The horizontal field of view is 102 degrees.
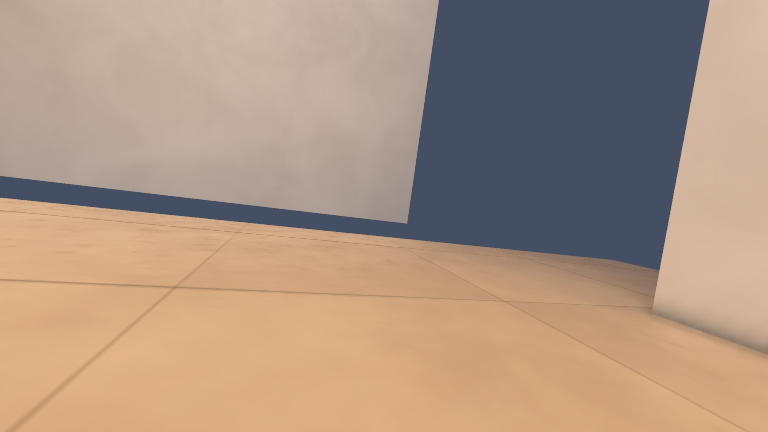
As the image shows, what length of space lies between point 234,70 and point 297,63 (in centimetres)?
30.7

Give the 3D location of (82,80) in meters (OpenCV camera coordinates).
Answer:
(-1.325, -0.595, 1.380)

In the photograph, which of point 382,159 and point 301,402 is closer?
point 301,402

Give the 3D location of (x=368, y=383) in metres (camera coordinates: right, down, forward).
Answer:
(-0.010, 0.112, 0.210)

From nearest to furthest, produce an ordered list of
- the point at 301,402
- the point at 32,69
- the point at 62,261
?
1. the point at 301,402
2. the point at 62,261
3. the point at 32,69

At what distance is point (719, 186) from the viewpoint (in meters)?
0.445

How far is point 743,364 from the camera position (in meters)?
0.339

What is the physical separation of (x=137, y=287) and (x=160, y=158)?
146.2cm

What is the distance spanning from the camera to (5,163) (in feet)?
4.367

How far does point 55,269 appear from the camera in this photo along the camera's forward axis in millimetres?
339

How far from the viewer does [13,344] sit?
7.85 inches

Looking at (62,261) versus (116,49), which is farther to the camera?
(116,49)

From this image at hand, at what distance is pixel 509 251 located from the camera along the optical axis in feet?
3.706

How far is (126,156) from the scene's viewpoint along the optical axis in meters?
1.450

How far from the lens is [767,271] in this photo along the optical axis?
0.392m

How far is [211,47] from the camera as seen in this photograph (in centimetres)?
150.7

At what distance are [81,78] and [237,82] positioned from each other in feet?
2.069

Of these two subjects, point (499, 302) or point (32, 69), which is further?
point (32, 69)

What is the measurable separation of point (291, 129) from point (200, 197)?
564 millimetres

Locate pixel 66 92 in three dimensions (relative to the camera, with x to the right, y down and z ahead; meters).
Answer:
(-1.383, -0.538, 1.368)

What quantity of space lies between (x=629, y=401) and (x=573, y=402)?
0.050 m

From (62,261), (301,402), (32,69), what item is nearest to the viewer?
(301,402)

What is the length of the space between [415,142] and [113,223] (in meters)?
1.482
